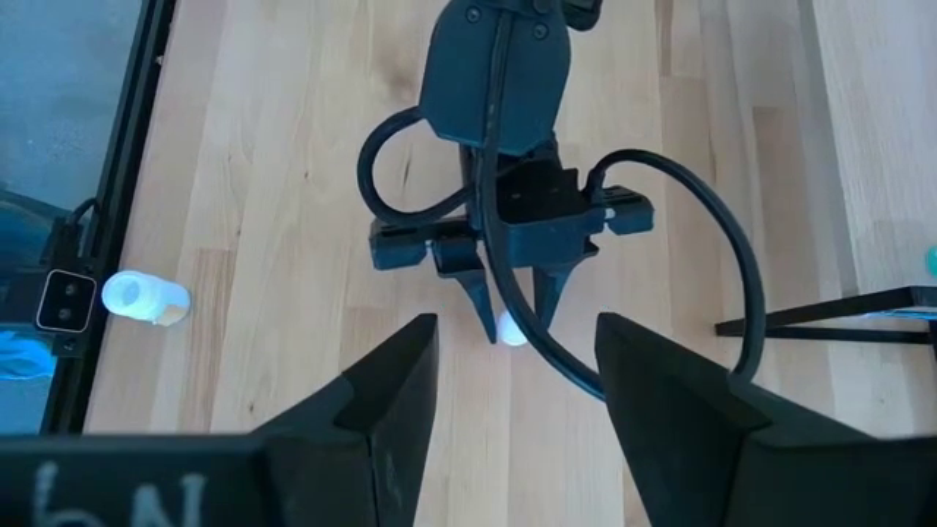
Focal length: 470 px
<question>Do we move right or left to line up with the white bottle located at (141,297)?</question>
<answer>I'm going with left.</answer>
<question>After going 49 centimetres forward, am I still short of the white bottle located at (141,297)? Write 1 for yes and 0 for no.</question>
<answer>0</answer>
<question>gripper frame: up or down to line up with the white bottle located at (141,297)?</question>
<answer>Go down.</answer>
